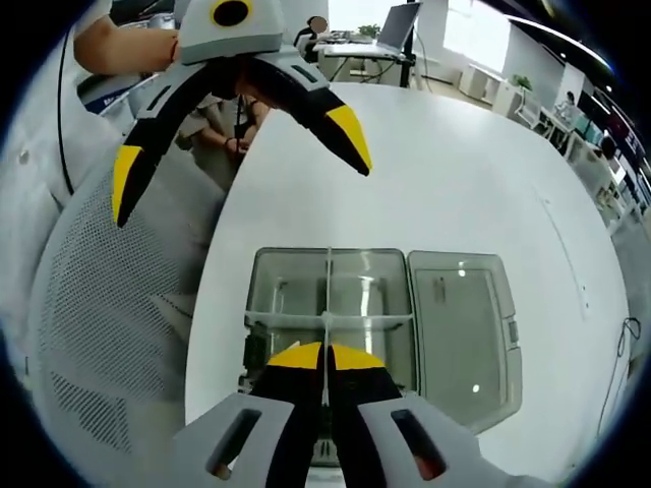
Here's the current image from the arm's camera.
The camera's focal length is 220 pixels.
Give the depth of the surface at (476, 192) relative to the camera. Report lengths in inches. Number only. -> 10.2
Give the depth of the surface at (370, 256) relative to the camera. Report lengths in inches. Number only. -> 6.4
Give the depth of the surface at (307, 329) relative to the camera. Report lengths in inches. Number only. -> 6.7
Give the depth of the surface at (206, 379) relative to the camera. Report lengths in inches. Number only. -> 5.8
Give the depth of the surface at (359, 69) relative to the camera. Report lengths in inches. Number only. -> 106.6
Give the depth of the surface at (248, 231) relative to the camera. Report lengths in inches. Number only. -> 9.0
